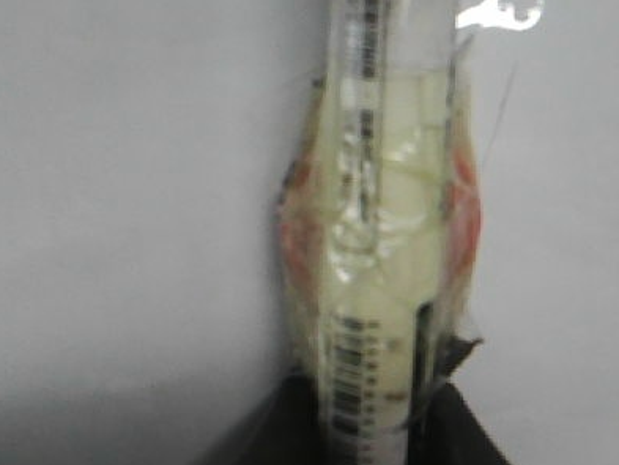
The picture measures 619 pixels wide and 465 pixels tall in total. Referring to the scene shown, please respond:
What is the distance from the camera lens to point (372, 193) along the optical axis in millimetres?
91

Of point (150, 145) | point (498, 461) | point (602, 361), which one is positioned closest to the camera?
point (498, 461)

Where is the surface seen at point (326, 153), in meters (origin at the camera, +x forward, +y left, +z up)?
(0.095, -0.002, 0.010)

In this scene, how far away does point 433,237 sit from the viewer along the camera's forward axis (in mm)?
94

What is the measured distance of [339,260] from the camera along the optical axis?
0.096 meters

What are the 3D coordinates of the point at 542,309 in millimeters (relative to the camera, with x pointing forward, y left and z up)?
(126, -39, -13)

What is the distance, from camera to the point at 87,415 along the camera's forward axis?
0.121 meters

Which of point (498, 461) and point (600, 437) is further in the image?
point (600, 437)

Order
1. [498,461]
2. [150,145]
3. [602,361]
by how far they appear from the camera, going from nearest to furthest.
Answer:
1. [498,461]
2. [150,145]
3. [602,361]

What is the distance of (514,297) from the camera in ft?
0.409

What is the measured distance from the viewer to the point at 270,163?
113 mm

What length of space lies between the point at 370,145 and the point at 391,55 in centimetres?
1.0

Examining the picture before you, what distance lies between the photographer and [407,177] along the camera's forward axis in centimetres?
9.0

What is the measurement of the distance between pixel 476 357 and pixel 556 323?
0.015 metres

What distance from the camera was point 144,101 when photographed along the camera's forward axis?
0.108 metres

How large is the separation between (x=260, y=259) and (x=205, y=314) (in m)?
0.012

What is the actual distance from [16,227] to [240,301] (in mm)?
33

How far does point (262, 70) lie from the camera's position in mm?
109

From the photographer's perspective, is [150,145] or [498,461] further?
[150,145]

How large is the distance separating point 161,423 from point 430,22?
0.243ft

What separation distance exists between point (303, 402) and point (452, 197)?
0.111 feet

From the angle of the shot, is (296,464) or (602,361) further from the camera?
(602,361)

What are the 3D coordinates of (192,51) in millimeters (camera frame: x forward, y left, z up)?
(107, 16, 25)
